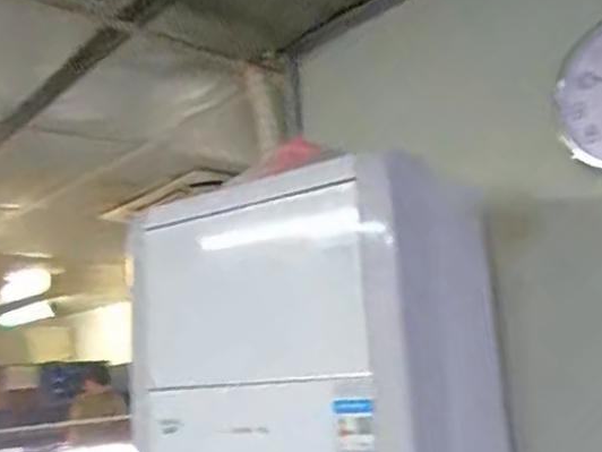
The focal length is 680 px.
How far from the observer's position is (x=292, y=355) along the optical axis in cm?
177.0

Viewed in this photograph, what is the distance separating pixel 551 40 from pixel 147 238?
0.890 meters

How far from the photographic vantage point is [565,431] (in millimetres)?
1244

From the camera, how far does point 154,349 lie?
1678mm

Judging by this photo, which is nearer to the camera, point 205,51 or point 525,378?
point 525,378

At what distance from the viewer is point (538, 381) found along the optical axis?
50.34 inches

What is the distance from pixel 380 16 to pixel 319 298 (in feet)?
2.326

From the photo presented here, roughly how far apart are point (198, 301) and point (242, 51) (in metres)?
0.836

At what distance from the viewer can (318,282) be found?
5.407 feet

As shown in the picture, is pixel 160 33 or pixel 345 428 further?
pixel 160 33

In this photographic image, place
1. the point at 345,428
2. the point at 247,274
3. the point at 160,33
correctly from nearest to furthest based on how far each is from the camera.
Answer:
the point at 345,428 < the point at 247,274 < the point at 160,33

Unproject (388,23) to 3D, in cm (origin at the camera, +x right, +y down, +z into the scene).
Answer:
(21.3, -49.1, 165.3)

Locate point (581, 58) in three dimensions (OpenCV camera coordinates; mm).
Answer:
(530, -317, 1269)

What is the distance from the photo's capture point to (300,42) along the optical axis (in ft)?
6.135

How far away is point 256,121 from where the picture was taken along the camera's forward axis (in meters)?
2.631

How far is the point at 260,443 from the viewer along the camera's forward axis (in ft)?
3.641

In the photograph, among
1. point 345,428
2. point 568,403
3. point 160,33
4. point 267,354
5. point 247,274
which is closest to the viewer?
point 345,428

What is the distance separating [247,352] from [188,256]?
0.387 metres

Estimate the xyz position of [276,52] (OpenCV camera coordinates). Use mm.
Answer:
(-72, -519, 2059)

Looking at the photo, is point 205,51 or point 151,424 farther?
point 205,51

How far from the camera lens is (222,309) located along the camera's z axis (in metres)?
1.633

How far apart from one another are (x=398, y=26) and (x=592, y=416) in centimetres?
98.6

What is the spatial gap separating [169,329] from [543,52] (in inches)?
40.88
